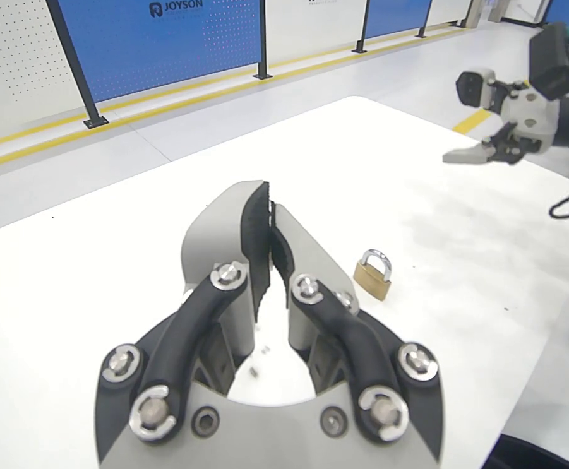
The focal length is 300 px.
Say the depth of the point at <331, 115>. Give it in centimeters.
Seen from the camera, the point at <331, 115> lies at a depth of 71.3 cm.
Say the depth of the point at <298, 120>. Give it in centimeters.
Seen from the camera, the point at <298, 120> lies at a depth of 69.0 cm.
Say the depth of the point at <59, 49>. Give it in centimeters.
Seen from the camera, the point at <59, 49> lies at a depth of 159.6 cm.
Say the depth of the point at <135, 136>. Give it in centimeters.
Seen from the camera, the point at <135, 136> lies at a depth of 182.0 cm.
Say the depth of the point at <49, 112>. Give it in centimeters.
Seen from the camera, the point at <49, 112> lies at a depth of 176.0 cm.
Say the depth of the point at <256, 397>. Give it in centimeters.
Seen from the camera, the point at <256, 397> lies at a depth of 29.1 cm.
